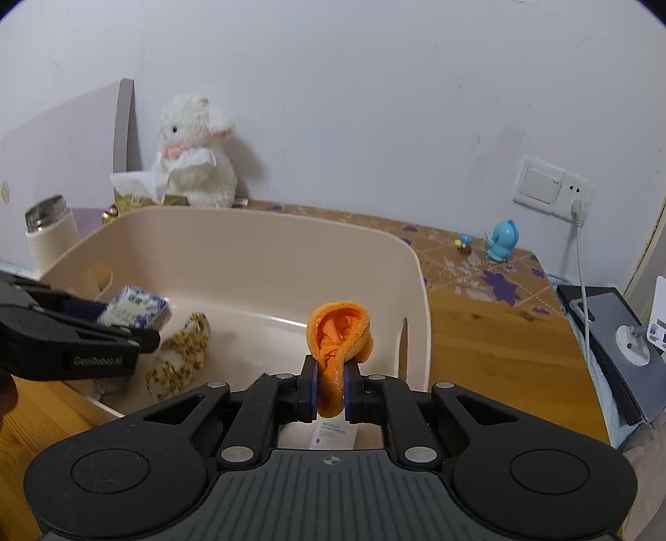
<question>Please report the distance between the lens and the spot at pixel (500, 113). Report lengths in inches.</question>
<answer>Roughly 15.3 inches</answer>
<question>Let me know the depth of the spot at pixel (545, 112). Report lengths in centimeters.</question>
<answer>Roughly 35.9 centimeters</answer>
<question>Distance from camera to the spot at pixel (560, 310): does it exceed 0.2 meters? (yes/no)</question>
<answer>Yes</answer>
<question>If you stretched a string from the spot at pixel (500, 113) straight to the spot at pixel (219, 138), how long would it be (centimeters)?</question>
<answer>Roughly 46.0 centimeters</answer>
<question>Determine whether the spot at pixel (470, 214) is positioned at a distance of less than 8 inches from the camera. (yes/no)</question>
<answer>No</answer>
